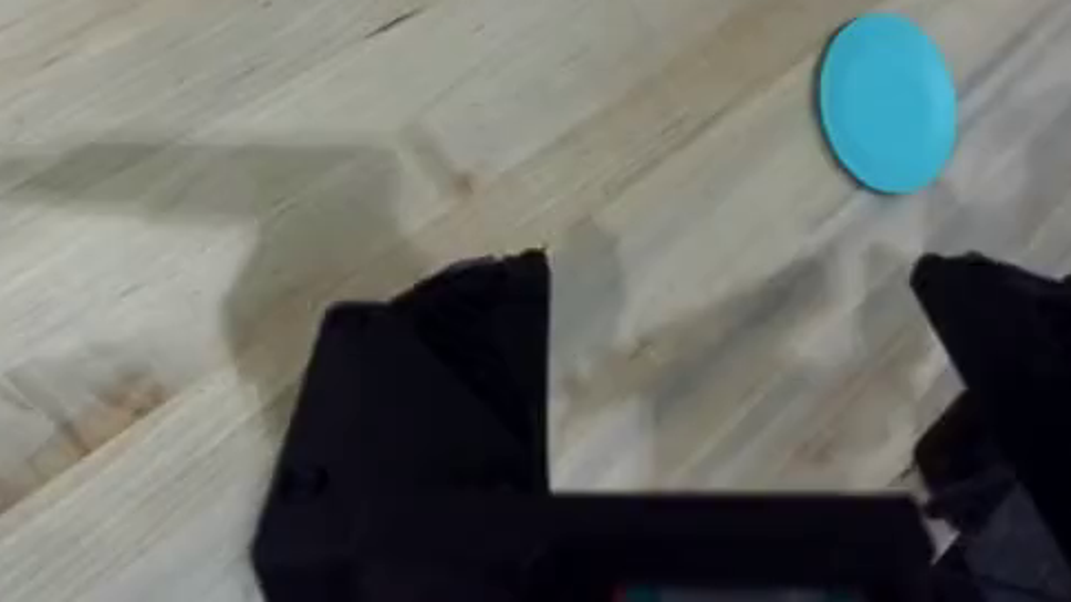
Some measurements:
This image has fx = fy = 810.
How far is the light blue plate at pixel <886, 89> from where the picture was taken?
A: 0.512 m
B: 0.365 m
A
